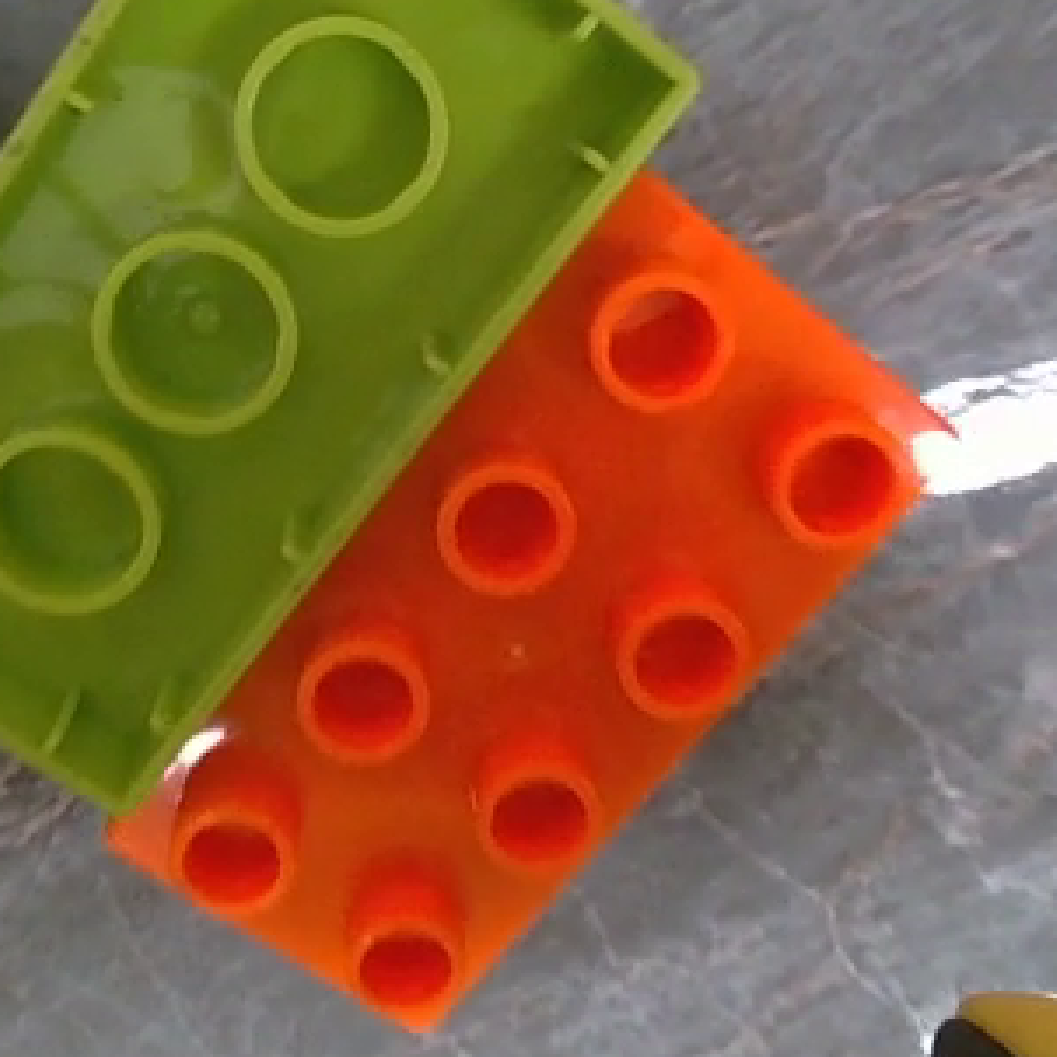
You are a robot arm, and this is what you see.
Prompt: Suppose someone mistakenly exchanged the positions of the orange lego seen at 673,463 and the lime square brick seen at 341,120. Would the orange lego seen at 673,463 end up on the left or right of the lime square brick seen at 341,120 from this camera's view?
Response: left

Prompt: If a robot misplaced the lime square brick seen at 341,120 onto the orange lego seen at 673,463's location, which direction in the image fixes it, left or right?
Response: left

